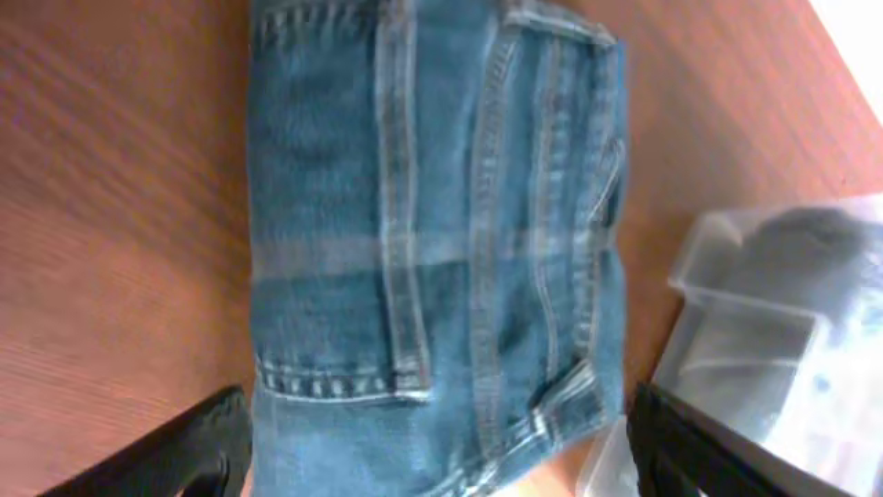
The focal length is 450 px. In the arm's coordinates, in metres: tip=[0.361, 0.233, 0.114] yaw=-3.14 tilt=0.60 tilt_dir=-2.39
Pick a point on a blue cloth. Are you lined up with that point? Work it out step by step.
Blue cloth: at (436, 105)
Spot straight below the gripper: (350, 331)
Gap right in the image ≈ 0.034 m
Gap up in the image ≈ 0.084 m
Image right, in the arm's axes = (cos(yaw), sin(yaw)) = (cos(-3.14), sin(-3.14)) = (-1.000, -0.002)
Image up, in the arm's axes = (-sin(yaw), cos(yaw)) = (0.002, -1.000)
Move = gap right · image right + gap up · image up = 0.034 · (-1.000, -0.002) + 0.084 · (0.002, -1.000) = (-0.034, -0.084) m
New position = tip + move = (0.361, 0.233) + (-0.034, -0.084) = (0.327, 0.149) m
Distance to move = √((-0.034)² + (-0.084)²) = 0.091 m
Lined up (within 0.02 m)? 0.091 ≥ 0.02, so no
